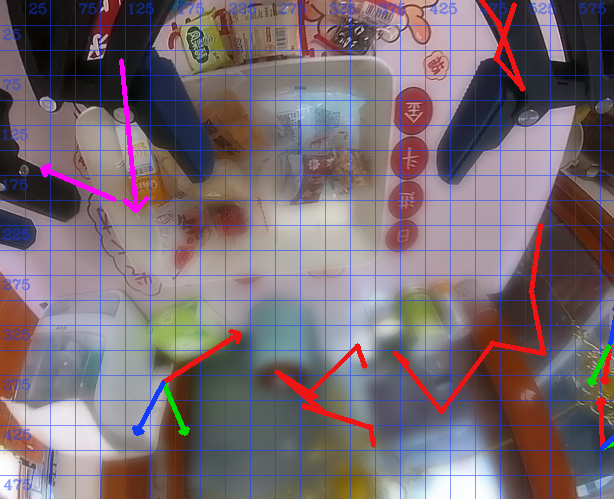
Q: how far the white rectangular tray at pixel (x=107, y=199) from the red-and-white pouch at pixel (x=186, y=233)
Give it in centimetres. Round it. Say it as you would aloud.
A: Eleven centimetres.
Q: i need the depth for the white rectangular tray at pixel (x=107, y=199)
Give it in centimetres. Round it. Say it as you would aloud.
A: Twenty-nine centimetres.
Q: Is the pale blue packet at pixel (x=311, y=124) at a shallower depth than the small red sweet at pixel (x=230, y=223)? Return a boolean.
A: True
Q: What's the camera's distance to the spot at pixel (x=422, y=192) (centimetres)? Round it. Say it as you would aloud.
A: Forty-two centimetres.
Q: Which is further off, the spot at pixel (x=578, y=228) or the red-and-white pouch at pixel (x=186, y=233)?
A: The spot at pixel (x=578, y=228).
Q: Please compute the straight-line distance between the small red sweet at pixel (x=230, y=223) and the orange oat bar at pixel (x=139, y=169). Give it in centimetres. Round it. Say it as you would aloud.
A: Fourteen centimetres.
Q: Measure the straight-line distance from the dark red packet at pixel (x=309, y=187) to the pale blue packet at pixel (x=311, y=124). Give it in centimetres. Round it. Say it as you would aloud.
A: Seven centimetres.
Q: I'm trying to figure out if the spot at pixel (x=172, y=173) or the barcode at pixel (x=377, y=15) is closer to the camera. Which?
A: The barcode at pixel (x=377, y=15).
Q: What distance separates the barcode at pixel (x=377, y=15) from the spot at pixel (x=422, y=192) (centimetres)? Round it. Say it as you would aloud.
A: Twenty-six centimetres.
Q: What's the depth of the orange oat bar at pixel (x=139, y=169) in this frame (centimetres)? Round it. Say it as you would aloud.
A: Thirty-two centimetres.
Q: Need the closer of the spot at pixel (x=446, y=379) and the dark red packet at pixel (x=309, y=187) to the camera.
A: The dark red packet at pixel (x=309, y=187).
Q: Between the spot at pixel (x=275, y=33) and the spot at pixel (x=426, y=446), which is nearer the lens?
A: The spot at pixel (x=275, y=33).
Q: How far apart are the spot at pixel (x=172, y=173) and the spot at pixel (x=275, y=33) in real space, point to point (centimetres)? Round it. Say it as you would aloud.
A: Twenty centimetres.
